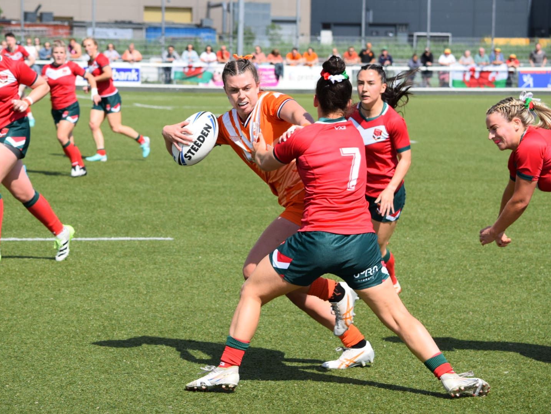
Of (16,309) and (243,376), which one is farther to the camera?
(16,309)

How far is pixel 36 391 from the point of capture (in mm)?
4388

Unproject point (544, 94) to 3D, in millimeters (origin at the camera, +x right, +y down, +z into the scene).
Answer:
(11700, -4882, 32367)

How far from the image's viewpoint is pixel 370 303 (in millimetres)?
4227

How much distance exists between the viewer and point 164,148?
15.8 m

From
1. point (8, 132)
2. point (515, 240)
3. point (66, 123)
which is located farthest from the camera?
point (66, 123)

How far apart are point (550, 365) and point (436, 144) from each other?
473 inches

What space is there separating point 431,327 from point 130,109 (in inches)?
755

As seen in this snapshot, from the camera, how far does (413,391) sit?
445 centimetres

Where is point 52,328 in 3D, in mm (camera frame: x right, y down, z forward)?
(-1641, 890, 5524)

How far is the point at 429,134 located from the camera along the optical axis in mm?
18338

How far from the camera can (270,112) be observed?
15.1ft

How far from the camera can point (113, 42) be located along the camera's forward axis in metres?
36.6

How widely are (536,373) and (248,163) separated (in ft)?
7.50

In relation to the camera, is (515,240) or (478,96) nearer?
(515,240)

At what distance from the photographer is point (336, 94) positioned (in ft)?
13.4

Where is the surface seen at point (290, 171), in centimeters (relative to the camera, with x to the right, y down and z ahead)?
(9, -23, 476)

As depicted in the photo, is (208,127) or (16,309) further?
(16,309)

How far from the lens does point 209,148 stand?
477 cm

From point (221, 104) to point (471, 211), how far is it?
16394mm

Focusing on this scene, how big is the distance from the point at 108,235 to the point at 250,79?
4.46m

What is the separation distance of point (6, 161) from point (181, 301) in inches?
89.0

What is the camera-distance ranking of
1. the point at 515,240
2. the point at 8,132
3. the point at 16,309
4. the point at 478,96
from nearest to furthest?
the point at 16,309
the point at 8,132
the point at 515,240
the point at 478,96
